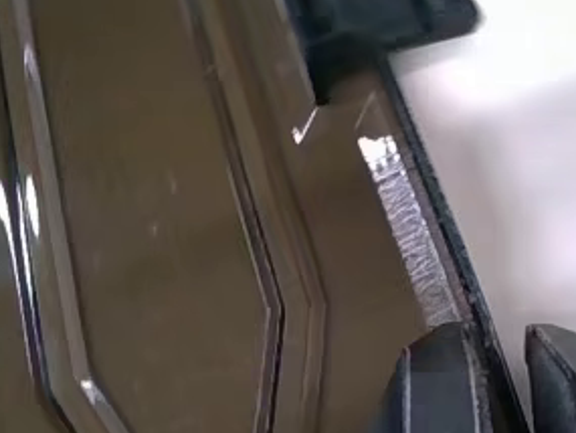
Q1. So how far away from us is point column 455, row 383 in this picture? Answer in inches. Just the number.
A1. 3.0

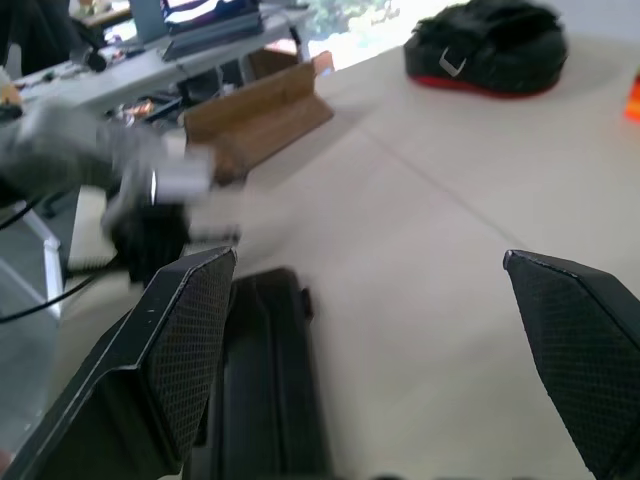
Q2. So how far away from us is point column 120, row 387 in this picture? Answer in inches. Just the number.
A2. 2.3

